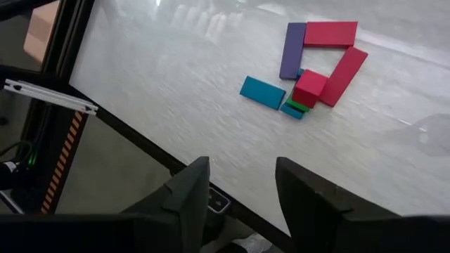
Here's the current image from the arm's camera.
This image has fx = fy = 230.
Prompt: To line up the gripper with the purple bar, which way, left or right, should the gripper be moved in the camera's view?
a: left b: right
Response: b

Prompt: Say someone nudges the purple bar straight away from the middle of the picture. Would it slide right or left?
a: left b: right
Response: b

